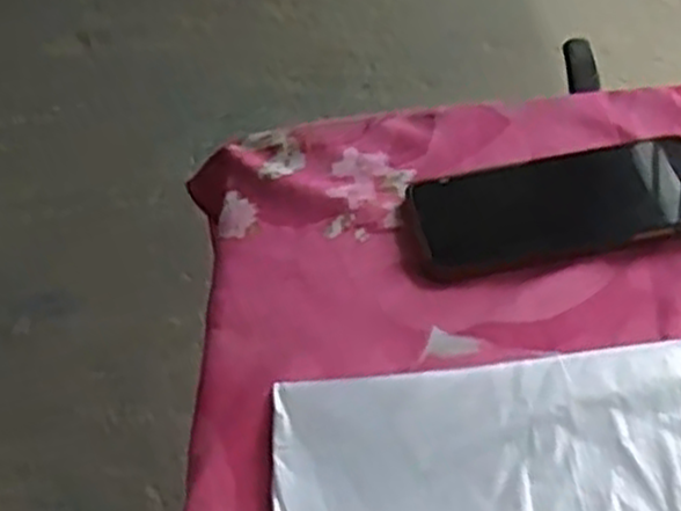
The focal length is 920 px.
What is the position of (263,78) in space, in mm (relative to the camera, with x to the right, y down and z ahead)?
(-133, -307, 1595)

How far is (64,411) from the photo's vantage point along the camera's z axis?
1.259 meters

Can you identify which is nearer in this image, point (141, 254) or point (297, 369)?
point (297, 369)

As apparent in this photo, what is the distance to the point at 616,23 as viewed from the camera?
1.529 metres

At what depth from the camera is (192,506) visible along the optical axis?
1.302 feet

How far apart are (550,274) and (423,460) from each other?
0.397 feet

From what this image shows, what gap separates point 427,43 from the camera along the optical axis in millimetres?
1509

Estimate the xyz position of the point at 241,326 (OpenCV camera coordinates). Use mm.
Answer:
(-49, 35, 461)

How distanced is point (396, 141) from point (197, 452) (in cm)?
21.4

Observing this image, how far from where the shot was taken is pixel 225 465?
0.407m

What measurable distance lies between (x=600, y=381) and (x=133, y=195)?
94.9 centimetres

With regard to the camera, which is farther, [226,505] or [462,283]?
[462,283]

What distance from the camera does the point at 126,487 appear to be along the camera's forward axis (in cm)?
107.8

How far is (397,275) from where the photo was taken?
465 mm

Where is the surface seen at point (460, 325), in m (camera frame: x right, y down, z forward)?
(0.057, 0.033, 0.436)

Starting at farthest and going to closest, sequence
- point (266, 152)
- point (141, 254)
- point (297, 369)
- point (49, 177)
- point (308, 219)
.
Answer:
1. point (49, 177)
2. point (141, 254)
3. point (266, 152)
4. point (308, 219)
5. point (297, 369)

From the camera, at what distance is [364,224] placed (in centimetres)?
49.6

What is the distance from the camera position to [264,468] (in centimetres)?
39.8

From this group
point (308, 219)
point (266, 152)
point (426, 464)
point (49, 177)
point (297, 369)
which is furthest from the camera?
point (49, 177)

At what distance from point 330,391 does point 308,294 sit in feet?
0.218

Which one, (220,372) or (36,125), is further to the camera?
(36,125)

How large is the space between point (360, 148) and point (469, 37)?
1.015 metres

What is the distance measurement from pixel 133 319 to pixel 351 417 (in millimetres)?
895
